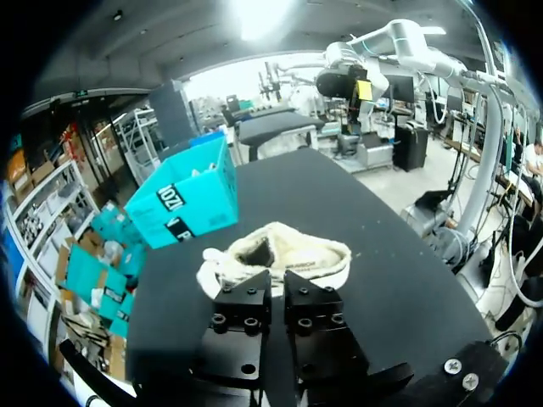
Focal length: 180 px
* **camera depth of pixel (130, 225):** 1.47 m.
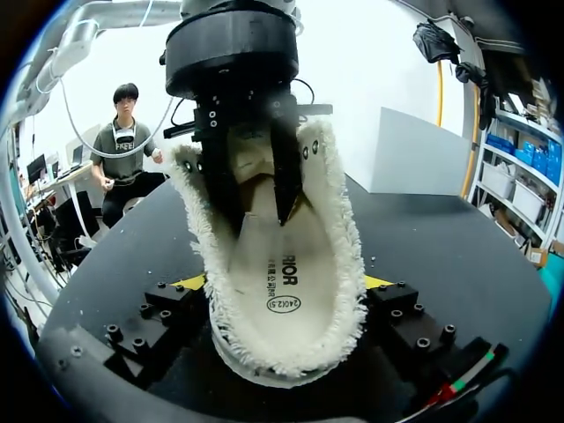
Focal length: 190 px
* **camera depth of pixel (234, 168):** 0.15 m.
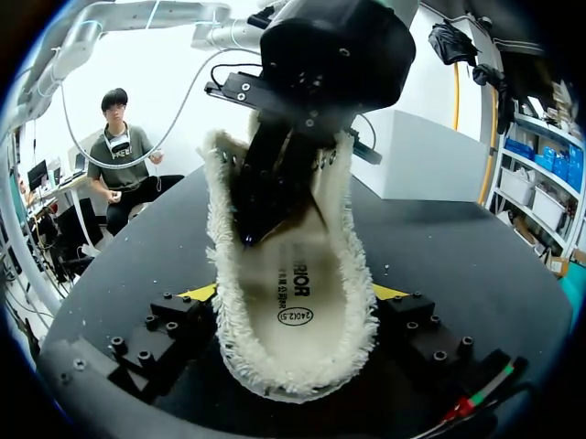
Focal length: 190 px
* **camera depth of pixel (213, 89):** 0.10 m.
